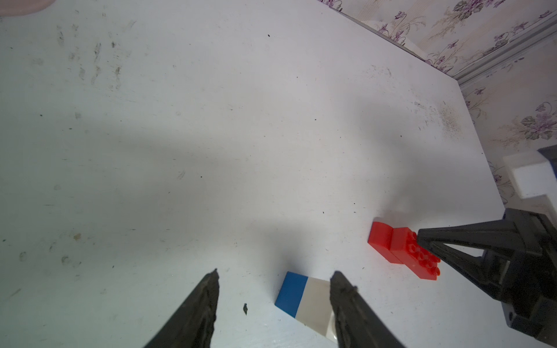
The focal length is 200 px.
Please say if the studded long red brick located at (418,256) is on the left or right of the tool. From what I can see, right.
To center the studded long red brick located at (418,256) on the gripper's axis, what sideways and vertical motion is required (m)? Shift 0.171 meters right and 0.102 meters down.
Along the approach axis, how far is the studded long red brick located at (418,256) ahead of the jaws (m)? Looks like 0.102 meters.
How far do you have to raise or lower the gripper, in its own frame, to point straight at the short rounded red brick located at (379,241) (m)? You'd move 0.106 meters down.
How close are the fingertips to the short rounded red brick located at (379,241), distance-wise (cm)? Something like 21.7 centimeters.
